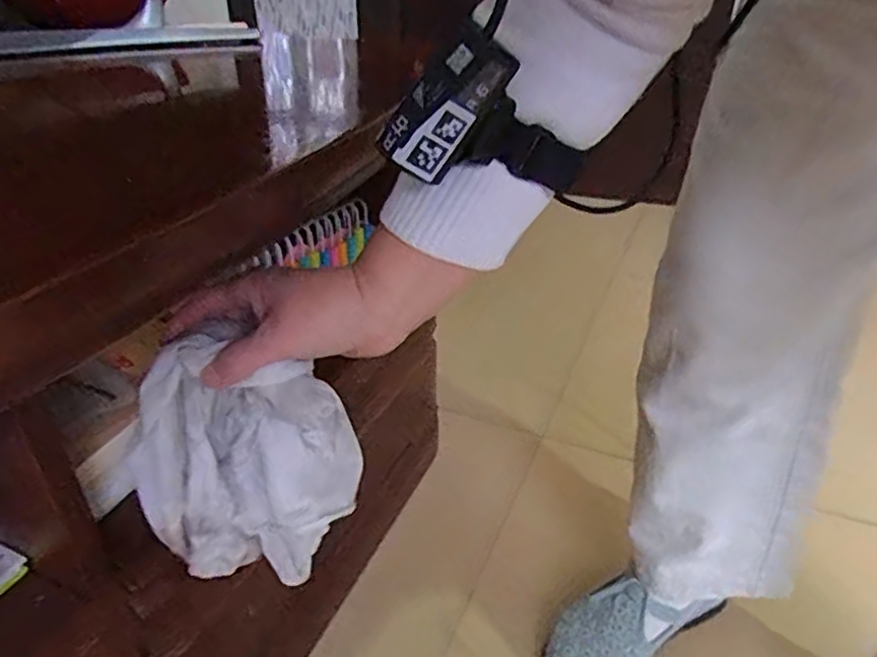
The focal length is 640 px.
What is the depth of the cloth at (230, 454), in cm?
41.9
